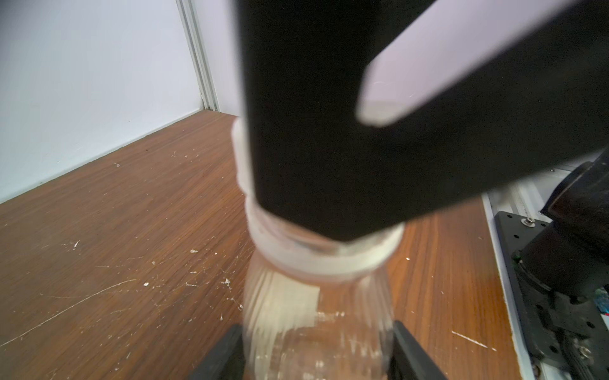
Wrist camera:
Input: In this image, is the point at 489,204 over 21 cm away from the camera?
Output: yes
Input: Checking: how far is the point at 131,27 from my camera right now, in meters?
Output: 0.453 m
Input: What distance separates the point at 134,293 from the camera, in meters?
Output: 0.236 m
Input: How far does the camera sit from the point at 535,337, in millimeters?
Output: 203 mm
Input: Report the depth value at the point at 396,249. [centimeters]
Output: 28.1 cm
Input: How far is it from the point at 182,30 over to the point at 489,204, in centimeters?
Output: 77.3 cm
